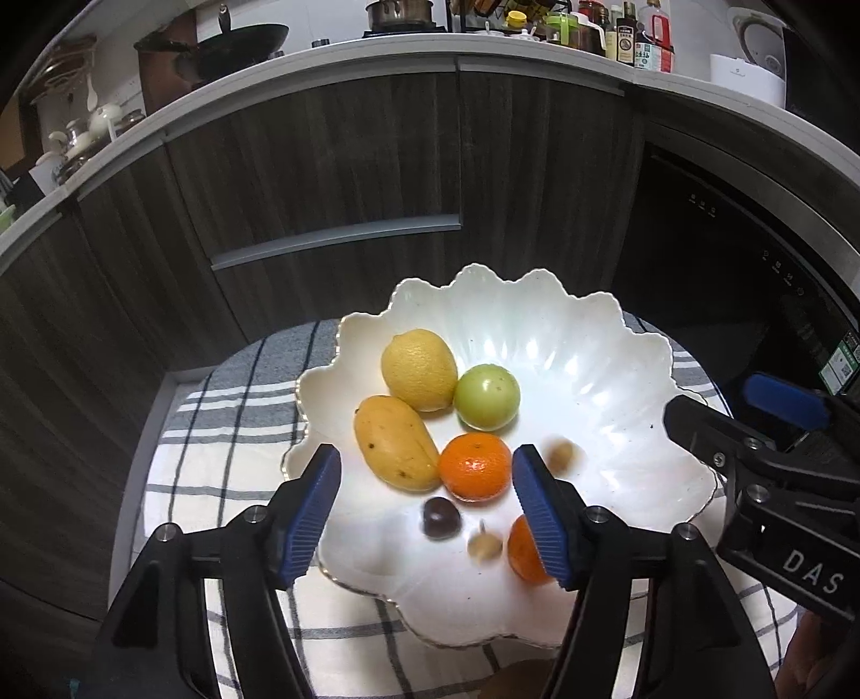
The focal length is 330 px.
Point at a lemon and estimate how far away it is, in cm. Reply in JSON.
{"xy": [420, 369], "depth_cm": 22.8}
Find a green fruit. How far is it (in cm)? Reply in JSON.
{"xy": [486, 397], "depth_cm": 22.0}
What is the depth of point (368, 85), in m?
0.420
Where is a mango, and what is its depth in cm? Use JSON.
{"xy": [395, 449], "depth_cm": 20.4}
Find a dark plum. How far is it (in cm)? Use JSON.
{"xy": [441, 516], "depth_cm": 18.5}
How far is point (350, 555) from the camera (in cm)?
15.3
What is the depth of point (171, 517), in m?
0.203
